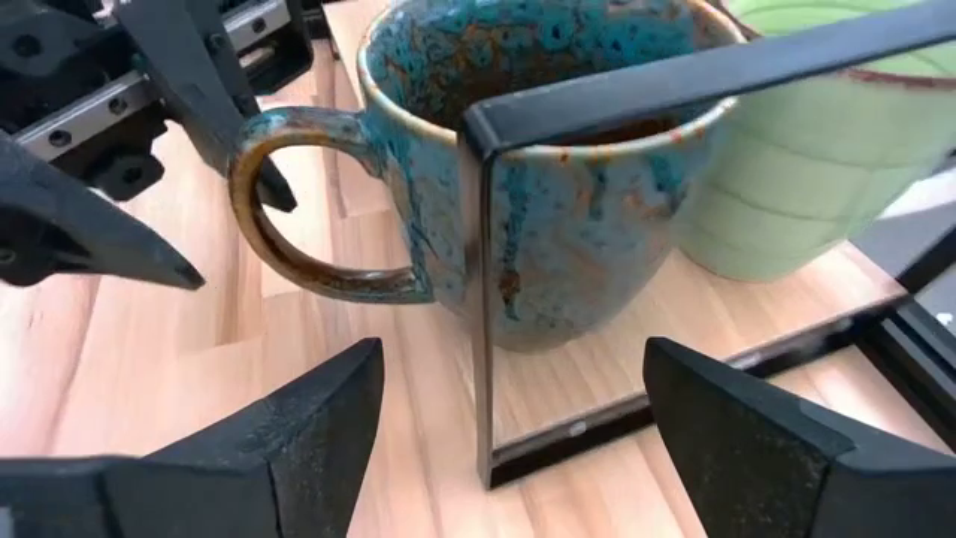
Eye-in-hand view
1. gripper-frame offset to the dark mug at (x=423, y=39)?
2.6cm to the left, 7.0cm up and 6.8cm forward.
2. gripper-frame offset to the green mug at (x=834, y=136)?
9.1cm to the right, 4.4cm up and 4.5cm forward.
